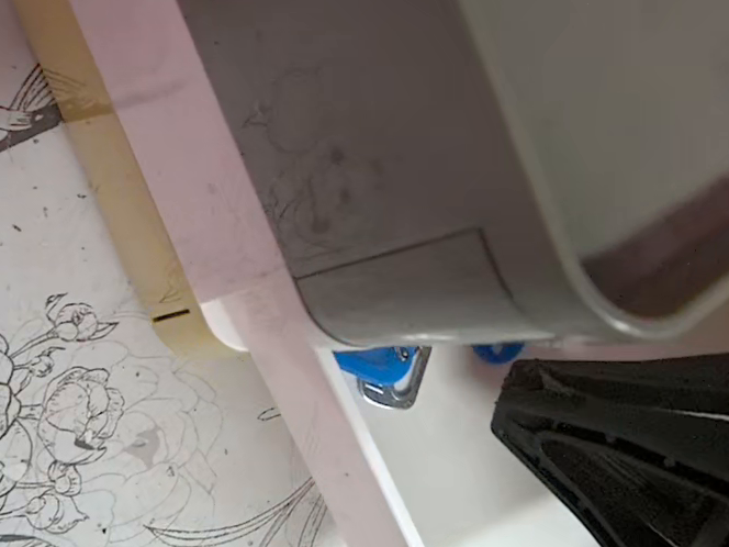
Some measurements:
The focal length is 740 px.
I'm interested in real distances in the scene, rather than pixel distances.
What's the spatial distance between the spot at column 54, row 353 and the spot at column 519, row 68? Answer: The spot at column 54, row 353 and the spot at column 519, row 68 are 22.2cm apart.
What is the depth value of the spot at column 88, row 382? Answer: From where the picture was taken, the spot at column 88, row 382 is about 26.4cm away.
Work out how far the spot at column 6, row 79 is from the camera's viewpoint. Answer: In camera coordinates, the spot at column 6, row 79 has a depth of 25.5cm.
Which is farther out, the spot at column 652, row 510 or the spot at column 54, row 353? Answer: From the camera's viewpoint, the farther of the spot at column 652, row 510 and the spot at column 54, row 353 is the spot at column 54, row 353.
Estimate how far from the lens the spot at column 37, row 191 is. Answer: From the viewpoint of this photo, the spot at column 37, row 191 is 25.9cm away.
